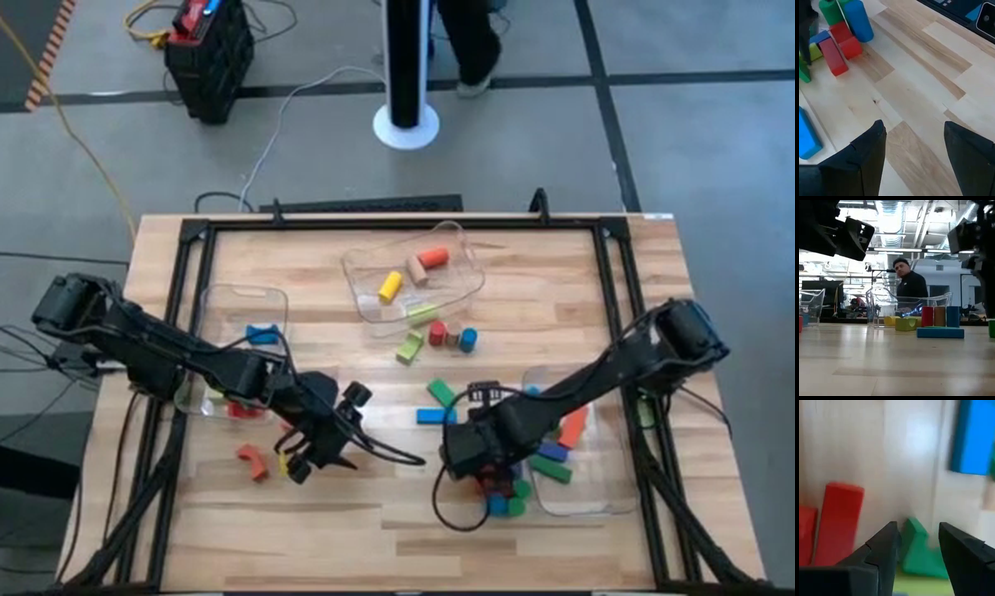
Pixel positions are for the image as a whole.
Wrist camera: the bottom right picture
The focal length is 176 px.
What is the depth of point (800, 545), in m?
0.11
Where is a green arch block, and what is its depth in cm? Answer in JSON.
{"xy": [917, 551], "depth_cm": 12.1}
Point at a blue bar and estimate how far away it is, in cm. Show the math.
Position in the image: (974, 435)
Edges: (954, 431), (994, 439)
Apparent size = sqrt((994 - 954)^2 + (439 - 431)^2) = 41 px
Physical size ≈ 2.8 cm
Depth = focal length * physical size / apparent size = 176 * 2.8 / 41 = 12.0 cm
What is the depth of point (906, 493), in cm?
13.6
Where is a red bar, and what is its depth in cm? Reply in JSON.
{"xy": [837, 530], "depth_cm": 11.7}
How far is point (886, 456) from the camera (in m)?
0.13
